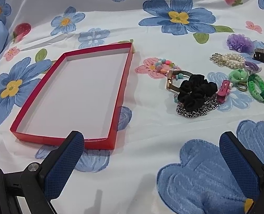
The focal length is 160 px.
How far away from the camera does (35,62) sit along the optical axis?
0.450m

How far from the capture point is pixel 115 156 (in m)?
0.210

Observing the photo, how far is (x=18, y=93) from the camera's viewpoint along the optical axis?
358 millimetres

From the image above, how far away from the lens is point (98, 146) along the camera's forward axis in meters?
0.216

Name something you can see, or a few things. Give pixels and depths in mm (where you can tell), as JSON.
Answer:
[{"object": "purple scrunchie", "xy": [239, 43], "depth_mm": 339}, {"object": "black scrunchie", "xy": [196, 93], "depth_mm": 242}, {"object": "green braided band", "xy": [259, 88]}, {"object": "shallow red box", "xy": [122, 82], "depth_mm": 289}, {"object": "pearl bracelet", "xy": [230, 60]}]

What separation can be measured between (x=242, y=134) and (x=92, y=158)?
0.207 m

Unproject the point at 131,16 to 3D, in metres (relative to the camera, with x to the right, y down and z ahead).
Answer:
(-0.010, -0.321, 0.517)

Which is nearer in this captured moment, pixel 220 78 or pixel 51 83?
pixel 220 78

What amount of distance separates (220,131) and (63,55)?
442 millimetres

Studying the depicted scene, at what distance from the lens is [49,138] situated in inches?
8.82

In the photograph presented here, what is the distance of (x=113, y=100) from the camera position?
0.967 feet

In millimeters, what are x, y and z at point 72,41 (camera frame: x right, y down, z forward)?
(-209, -216, 493)

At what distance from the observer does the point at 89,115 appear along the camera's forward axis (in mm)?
279

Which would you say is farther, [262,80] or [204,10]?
[204,10]

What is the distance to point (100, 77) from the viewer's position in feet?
1.155

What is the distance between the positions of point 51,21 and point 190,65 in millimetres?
561

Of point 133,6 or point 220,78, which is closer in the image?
point 220,78

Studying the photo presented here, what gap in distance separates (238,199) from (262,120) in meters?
0.134
